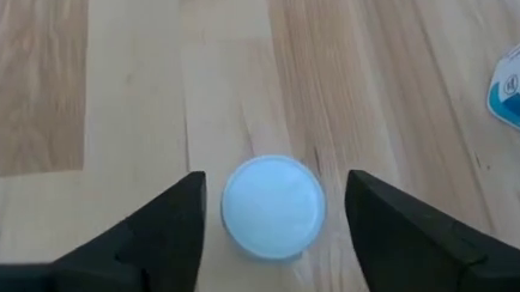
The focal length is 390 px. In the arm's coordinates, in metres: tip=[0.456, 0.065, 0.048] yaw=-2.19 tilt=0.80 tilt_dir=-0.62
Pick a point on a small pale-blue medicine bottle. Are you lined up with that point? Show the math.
Small pale-blue medicine bottle: at (272, 207)
Going straight down, the gripper lands at: (283, 191)
Offset right in the image ~ -0.004 m
Offset up in the image ~ -0.007 m
Image right, in the arm's axes = (cos(yaw), sin(yaw)) = (cos(-2.19), sin(-2.19)) = (-0.580, -0.814)
Image up, in the arm's axes = (-sin(yaw), cos(yaw)) = (0.814, -0.580)
Move = offset right * image right + offset up * image up = -0.004 * (-0.580, -0.814) + (-0.007) * (0.814, -0.580) = (-0.003, 0.007) m
Target = tip + move = (0.456, 0.065) + (-0.003, 0.007) = (0.453, 0.072) m
Distance to move = sqrt((-0.003)**2 + 0.007**2) = 0.008 m
Lined up (within 0.02 m)? 0.008 < 0.02, so yes
